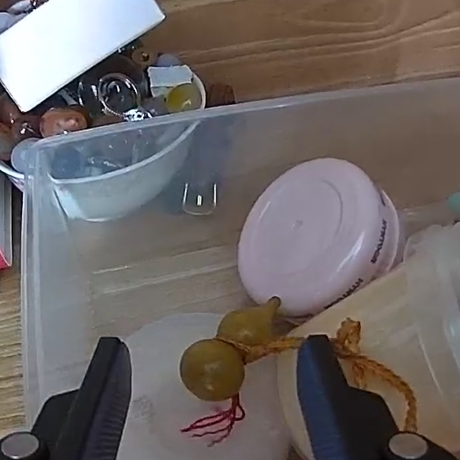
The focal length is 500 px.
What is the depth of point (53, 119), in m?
0.196
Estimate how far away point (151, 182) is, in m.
0.208
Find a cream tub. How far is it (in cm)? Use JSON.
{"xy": [411, 346], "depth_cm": 11.1}
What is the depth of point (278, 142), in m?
0.201
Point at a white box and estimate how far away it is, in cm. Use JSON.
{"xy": [78, 31], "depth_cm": 18.6}
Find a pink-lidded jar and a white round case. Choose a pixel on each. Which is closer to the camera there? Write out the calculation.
Pink-lidded jar: at (311, 240), depth ≈ 17.2 cm
White round case: at (209, 457), depth ≈ 13.8 cm
Depths: 13.8 < 17.2
Closer: white round case
